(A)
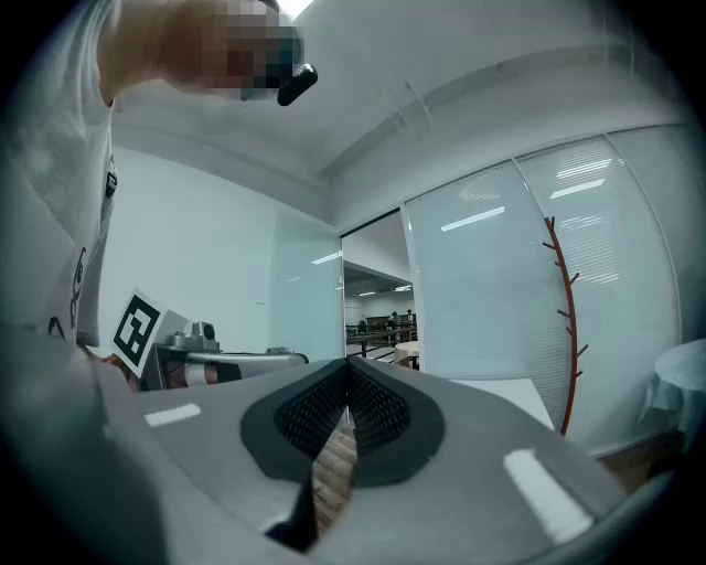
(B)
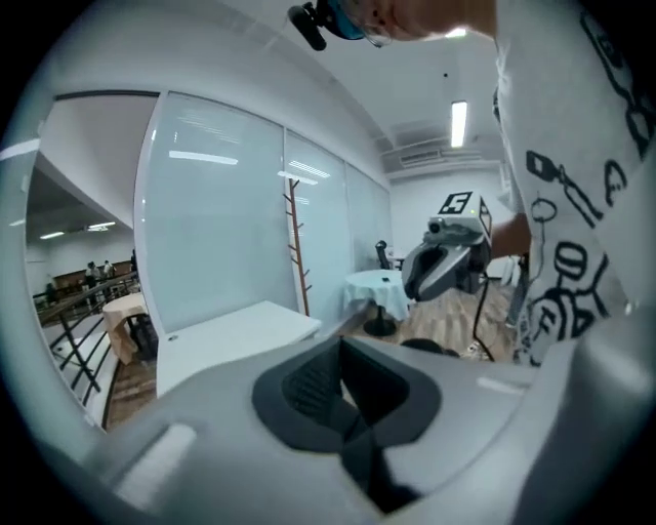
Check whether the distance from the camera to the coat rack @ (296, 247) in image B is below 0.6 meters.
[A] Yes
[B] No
B

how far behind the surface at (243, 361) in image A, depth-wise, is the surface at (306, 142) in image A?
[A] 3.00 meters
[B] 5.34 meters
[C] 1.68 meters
C

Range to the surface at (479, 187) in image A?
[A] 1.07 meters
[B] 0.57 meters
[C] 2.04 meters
A

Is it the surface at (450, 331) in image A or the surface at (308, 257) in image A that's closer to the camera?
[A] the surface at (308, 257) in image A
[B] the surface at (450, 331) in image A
B

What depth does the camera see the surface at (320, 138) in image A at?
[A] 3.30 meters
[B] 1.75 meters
B

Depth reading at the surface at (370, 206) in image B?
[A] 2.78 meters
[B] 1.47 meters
A

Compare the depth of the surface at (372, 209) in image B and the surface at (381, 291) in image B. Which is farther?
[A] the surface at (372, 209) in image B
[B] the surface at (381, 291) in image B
A

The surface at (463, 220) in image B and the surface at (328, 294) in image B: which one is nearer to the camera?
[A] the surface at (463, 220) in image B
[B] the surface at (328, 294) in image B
A

